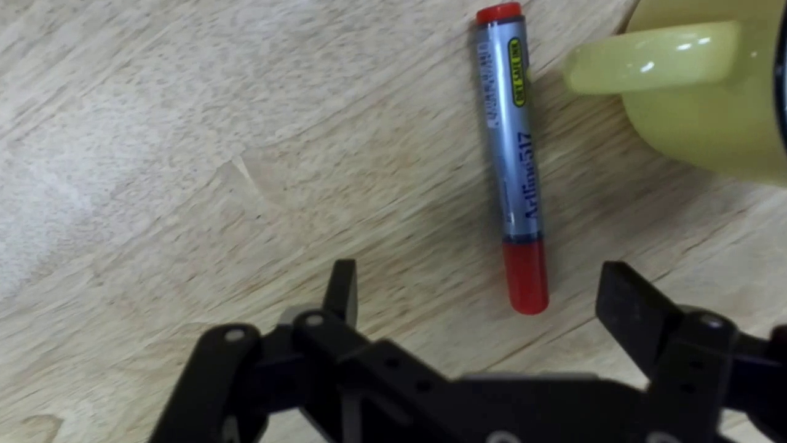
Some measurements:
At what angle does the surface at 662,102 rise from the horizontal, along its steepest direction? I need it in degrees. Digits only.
85
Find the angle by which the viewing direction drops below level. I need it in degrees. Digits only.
74
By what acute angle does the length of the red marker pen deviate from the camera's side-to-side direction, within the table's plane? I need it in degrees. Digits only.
79
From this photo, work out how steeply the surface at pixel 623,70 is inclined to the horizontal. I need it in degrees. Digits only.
53
